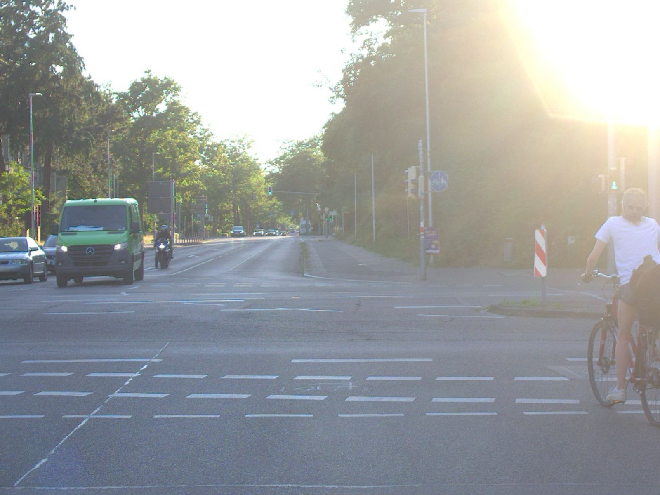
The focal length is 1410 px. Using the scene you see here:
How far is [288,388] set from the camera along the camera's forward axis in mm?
13086

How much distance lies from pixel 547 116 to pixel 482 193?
5076 mm

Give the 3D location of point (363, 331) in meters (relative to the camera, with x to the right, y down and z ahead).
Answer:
(0.46, 1.16, 19.81)

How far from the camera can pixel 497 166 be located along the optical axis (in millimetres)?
45000

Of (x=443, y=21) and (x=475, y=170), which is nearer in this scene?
(x=475, y=170)

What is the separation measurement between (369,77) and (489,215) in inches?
349

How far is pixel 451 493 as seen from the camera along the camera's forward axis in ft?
26.5

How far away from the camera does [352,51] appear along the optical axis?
181 ft

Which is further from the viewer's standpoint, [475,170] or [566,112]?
[566,112]

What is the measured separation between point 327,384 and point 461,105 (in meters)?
37.6

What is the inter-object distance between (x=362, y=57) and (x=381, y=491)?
4797 centimetres

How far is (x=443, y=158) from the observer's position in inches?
1887

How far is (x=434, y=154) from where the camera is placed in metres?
48.2

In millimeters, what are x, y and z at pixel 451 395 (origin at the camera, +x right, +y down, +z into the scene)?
(1074, 1300, 12479)

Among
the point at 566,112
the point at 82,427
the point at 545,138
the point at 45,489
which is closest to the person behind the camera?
the point at 45,489

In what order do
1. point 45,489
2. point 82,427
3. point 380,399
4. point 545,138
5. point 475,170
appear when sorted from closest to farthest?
point 45,489 < point 82,427 < point 380,399 < point 545,138 < point 475,170

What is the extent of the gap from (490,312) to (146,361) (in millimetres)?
8814

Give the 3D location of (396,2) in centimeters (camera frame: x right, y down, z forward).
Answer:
(250, -908, 5278)

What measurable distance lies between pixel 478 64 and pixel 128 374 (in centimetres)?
3886

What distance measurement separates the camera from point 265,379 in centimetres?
1395

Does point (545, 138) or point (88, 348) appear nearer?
point (88, 348)

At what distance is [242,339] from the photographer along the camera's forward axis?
1874 centimetres

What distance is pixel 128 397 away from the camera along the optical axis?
12486mm
